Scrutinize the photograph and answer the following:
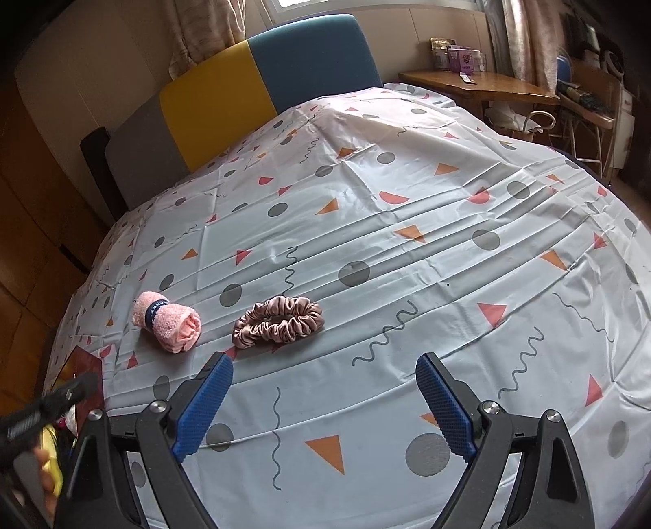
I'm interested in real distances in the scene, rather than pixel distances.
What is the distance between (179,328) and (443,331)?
0.244 metres

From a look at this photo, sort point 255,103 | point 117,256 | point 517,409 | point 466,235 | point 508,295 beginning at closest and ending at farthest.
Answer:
1. point 517,409
2. point 508,295
3. point 466,235
4. point 117,256
5. point 255,103

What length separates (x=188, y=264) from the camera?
33.8cm

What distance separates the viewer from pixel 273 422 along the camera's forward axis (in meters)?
0.176

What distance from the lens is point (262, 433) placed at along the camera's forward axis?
0.171 metres

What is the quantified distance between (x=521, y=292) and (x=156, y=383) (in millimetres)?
386

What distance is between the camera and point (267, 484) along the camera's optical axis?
0.143 metres

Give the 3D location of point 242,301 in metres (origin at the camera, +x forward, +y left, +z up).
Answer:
(0.261, 0.088, -0.019)

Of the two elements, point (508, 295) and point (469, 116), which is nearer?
point (508, 295)

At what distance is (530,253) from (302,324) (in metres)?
0.234

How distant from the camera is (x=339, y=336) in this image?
0.676ft

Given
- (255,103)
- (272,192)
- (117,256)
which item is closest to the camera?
(272,192)

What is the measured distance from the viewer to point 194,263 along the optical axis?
33.4cm

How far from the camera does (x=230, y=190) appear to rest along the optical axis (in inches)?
18.39

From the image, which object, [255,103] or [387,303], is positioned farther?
[255,103]

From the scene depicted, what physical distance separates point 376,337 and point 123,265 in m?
0.569

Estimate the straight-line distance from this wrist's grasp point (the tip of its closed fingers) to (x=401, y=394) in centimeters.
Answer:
7.7

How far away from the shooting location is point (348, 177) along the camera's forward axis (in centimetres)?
33.6

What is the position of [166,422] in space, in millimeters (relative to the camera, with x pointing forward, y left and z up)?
(61, 51, -45)

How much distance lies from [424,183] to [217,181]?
469 mm

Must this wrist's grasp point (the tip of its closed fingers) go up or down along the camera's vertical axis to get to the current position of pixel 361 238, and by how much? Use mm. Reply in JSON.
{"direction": "up", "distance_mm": 85}

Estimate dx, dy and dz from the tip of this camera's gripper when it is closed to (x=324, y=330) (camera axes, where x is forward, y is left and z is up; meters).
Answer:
(0.084, 0.000, -0.003)

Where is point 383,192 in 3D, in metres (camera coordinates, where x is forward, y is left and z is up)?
(0.295, -0.076, 0.117)

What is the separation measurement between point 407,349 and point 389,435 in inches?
2.64

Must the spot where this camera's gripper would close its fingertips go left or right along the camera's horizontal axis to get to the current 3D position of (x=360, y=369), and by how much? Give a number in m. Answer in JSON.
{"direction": "right", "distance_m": 0.027}

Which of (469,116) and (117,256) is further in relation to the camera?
(117,256)

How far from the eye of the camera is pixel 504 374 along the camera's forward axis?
5.55 inches
